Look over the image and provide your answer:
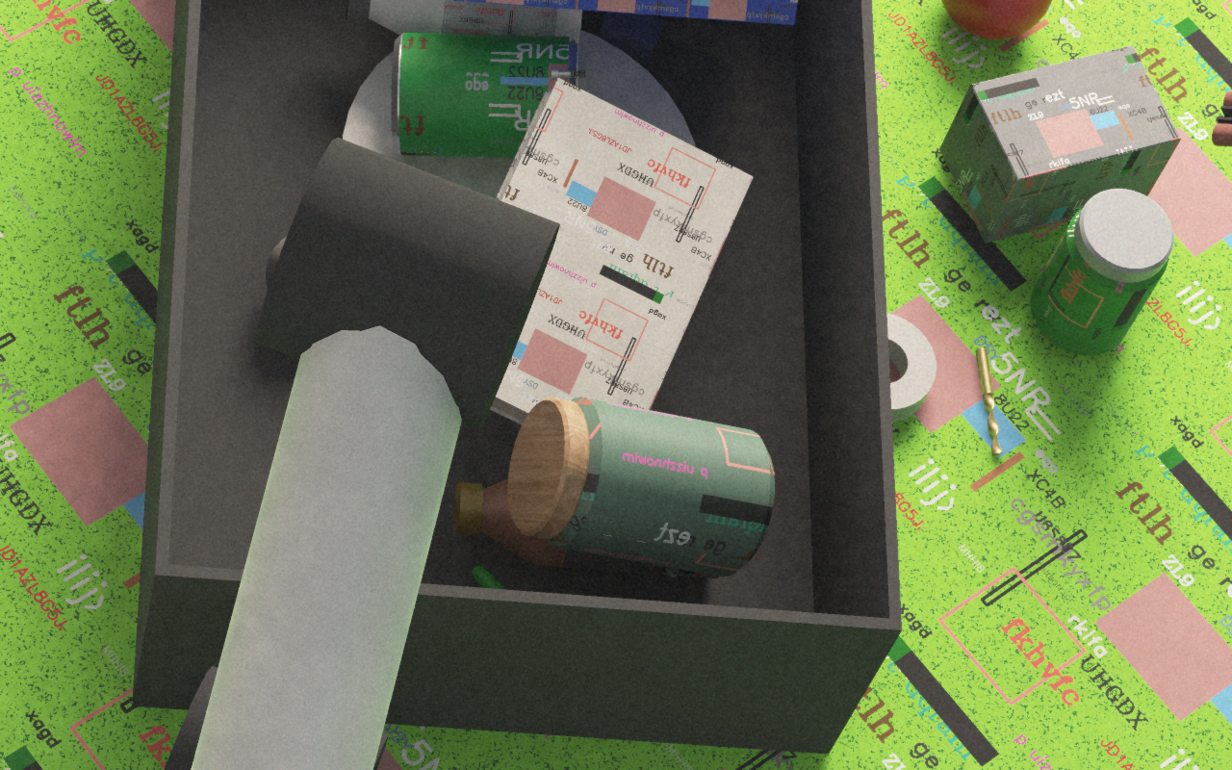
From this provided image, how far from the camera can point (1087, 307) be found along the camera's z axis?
225.7 centimetres

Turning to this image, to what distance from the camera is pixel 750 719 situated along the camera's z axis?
210.3cm

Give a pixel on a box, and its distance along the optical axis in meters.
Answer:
(1057, 141), 2.290 meters

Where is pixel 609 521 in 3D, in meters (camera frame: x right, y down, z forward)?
(-0.003, 0.074, 2.029)

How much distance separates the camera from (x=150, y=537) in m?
2.025

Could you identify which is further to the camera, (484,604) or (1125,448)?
(1125,448)

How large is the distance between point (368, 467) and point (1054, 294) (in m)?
0.892

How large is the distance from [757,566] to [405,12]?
398 mm

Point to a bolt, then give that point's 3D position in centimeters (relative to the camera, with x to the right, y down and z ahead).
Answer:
(567,73), at (-2.9, -18.5, 220.9)

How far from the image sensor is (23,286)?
2.197 meters

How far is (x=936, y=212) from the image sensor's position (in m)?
2.341

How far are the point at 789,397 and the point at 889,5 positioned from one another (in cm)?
30.8

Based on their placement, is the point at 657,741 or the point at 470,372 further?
the point at 657,741

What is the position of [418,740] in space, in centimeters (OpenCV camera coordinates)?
(-11.2, 20.1, 210.4)

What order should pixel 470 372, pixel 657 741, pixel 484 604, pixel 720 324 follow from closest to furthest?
pixel 470 372
pixel 484 604
pixel 657 741
pixel 720 324

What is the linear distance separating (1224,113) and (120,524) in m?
0.667

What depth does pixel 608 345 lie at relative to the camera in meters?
2.133

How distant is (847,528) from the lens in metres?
2.118

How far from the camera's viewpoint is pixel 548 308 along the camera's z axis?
2.128 metres
